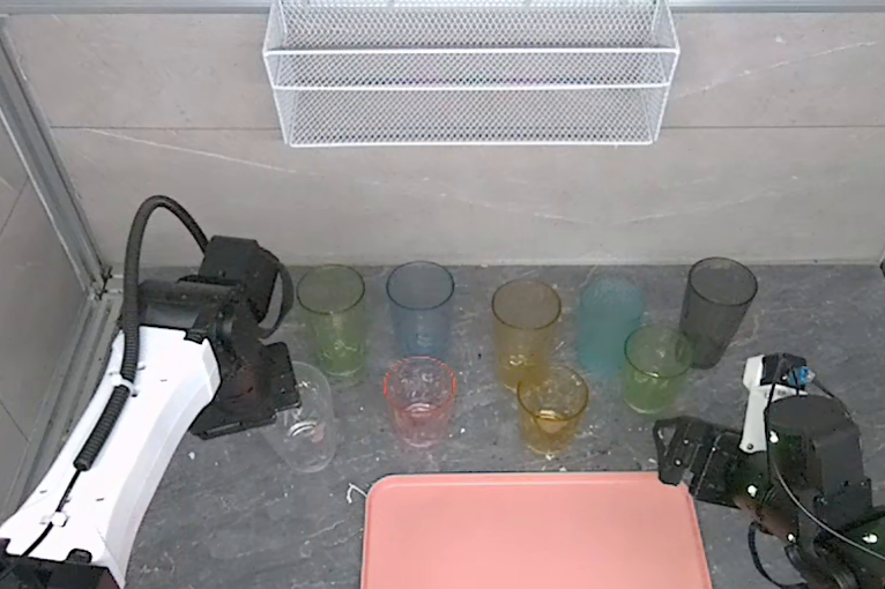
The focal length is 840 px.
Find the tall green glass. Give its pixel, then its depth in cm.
(340, 336), 106.7 cm
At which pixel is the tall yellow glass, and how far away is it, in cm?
(527, 323), 98.9 cm
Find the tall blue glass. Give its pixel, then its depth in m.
(419, 292), 1.023 m
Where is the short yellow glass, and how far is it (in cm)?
(552, 409), 106.2 cm
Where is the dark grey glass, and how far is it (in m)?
(716, 302), 1.020 m
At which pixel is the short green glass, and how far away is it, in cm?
(657, 356), 106.9 cm
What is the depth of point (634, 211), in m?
1.20
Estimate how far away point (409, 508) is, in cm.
97.5
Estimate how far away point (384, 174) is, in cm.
116.0
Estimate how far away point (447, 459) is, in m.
1.03
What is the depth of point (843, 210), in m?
1.20
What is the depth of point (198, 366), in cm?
57.2
